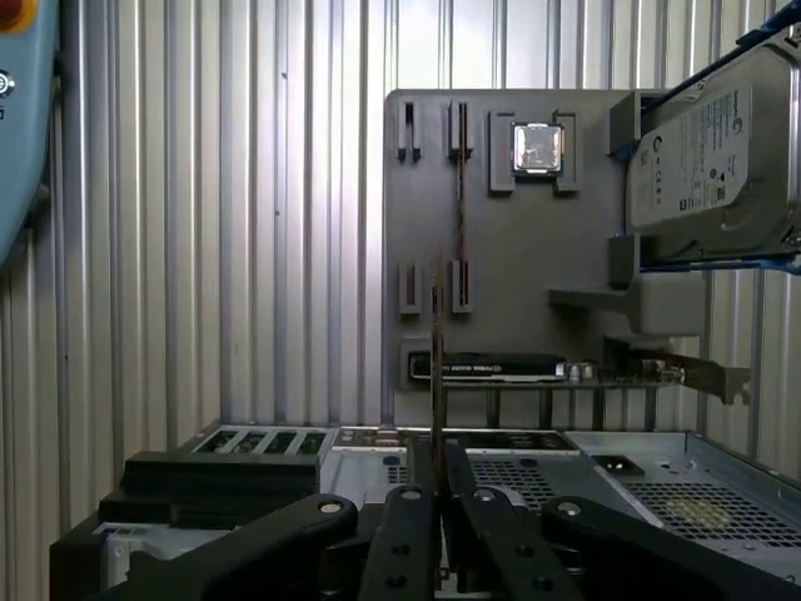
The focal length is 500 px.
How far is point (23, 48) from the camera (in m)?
0.310
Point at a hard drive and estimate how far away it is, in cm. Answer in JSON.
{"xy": [714, 168], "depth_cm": 25.9}
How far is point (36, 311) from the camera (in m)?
0.355
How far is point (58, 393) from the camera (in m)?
0.357
